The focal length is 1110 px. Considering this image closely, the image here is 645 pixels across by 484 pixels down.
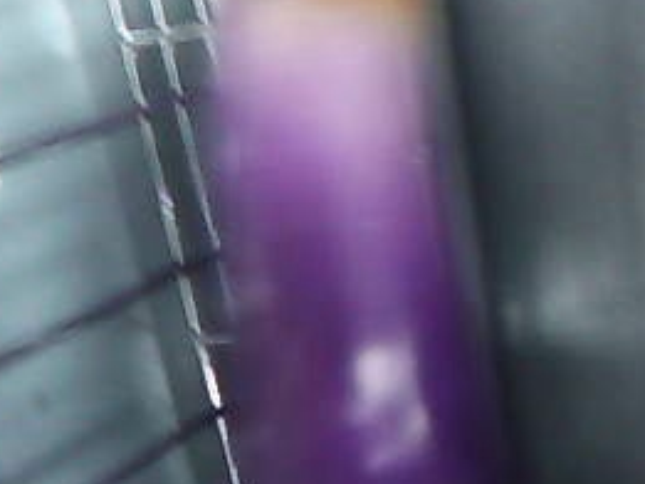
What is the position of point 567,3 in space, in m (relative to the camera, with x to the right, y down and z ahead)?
(0.051, -0.050, 0.241)

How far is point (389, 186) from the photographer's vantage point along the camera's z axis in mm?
135

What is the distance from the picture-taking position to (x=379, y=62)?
0.447 ft

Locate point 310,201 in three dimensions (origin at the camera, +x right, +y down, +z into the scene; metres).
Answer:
(-0.001, -0.005, 0.134)

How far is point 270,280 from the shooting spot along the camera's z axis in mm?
135

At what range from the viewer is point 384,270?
0.438 feet

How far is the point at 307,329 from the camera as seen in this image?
134 mm

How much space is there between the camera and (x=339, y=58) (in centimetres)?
13.5

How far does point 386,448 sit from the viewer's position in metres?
0.133

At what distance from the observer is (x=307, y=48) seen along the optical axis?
135 millimetres

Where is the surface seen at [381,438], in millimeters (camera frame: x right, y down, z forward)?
(7, 24, 133)

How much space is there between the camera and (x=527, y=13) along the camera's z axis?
247mm
